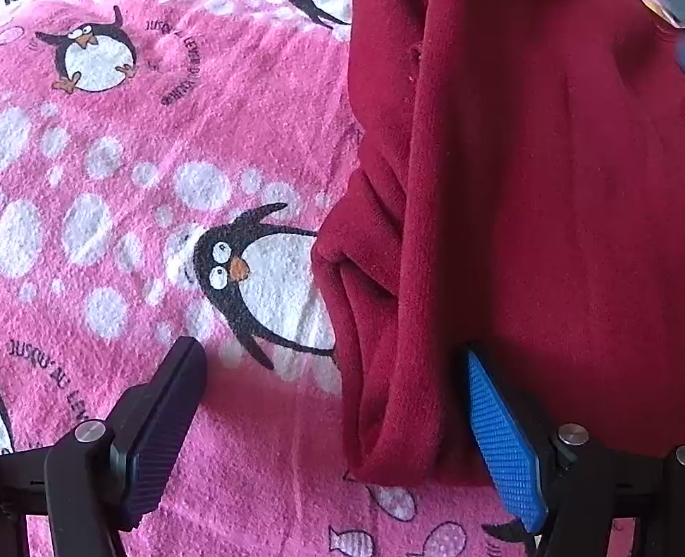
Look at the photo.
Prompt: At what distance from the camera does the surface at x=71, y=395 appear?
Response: 0.102 metres

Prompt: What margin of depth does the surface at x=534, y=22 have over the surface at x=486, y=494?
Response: 0.022 metres

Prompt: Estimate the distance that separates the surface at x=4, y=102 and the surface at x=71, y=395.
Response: 0.106 metres

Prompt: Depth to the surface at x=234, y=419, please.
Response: 0.116 metres

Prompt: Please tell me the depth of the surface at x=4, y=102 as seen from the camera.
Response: 0.111 metres

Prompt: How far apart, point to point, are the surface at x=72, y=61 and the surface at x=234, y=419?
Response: 0.143 metres

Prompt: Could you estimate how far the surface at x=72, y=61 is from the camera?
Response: 0.127 metres

